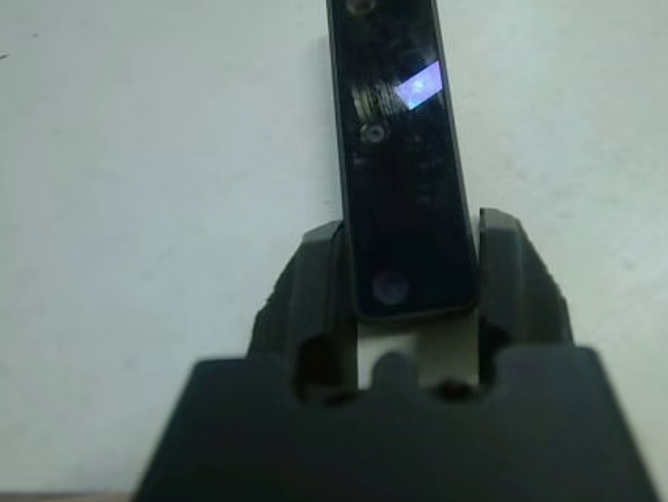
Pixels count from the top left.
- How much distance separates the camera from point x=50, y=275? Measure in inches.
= 5.1
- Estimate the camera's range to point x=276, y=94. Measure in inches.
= 5.3
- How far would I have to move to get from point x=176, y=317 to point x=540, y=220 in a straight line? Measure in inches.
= 3.7
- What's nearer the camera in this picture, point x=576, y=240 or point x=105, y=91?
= point x=576, y=240
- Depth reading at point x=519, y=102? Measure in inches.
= 4.8
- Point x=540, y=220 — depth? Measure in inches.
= 4.5
